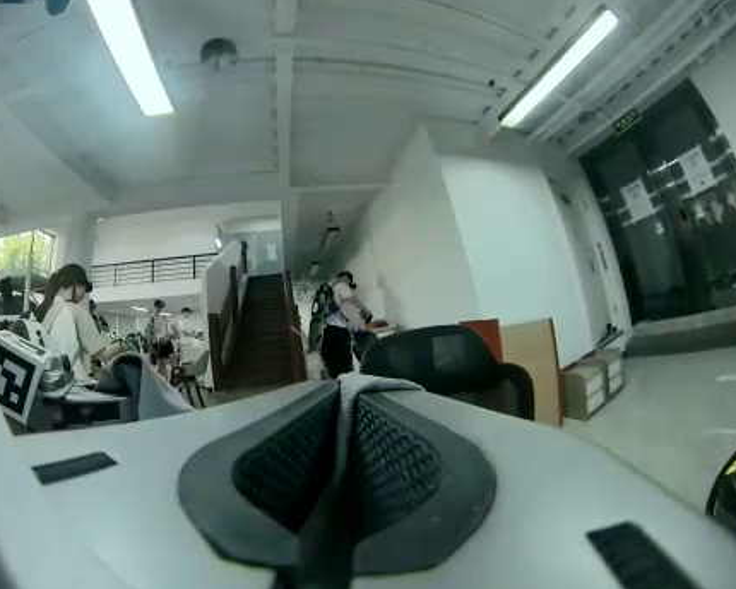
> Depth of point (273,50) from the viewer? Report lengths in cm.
approx. 116.1cm
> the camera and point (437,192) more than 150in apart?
no
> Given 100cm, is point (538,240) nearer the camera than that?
no
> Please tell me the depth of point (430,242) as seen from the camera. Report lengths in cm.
approx. 246.0cm
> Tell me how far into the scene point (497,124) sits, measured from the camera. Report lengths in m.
approx. 2.128m
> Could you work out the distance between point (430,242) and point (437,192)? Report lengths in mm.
approx. 488mm
